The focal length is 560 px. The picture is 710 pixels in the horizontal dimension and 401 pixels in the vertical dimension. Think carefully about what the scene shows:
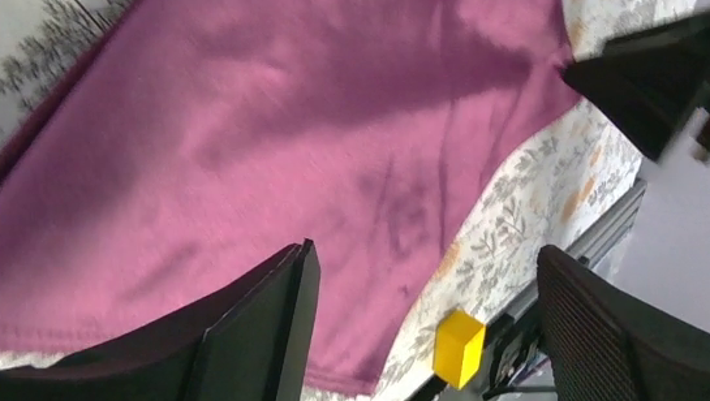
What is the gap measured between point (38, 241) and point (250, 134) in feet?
0.224

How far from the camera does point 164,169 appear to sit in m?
0.180

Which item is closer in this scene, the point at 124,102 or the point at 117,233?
the point at 124,102

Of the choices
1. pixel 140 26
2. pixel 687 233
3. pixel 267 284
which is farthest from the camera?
pixel 687 233

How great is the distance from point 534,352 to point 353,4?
1.628 feet

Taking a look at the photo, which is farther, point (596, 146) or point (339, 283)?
point (596, 146)

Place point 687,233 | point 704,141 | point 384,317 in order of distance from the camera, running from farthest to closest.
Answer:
point 687,233 > point 384,317 > point 704,141

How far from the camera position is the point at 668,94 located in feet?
0.864

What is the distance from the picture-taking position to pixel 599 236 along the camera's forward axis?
671 millimetres

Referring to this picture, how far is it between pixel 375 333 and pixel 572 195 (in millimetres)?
281

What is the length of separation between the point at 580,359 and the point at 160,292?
0.146m

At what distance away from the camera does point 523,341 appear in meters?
0.545

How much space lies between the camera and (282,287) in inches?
4.64

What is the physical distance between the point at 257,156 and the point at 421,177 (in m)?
0.114

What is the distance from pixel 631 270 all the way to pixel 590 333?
2.777 ft

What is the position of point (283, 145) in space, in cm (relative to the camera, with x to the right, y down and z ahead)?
(-2.5, -2.1, 21.0)

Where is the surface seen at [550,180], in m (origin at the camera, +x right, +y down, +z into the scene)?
(0.163, -0.017, 0.449)

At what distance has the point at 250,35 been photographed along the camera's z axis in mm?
176

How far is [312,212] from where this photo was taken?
241 millimetres

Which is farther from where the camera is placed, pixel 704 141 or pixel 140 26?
pixel 704 141

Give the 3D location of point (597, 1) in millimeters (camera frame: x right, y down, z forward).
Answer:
(171, -141, 372)

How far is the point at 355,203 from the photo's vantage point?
0.260m

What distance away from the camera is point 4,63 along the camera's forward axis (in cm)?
13.8
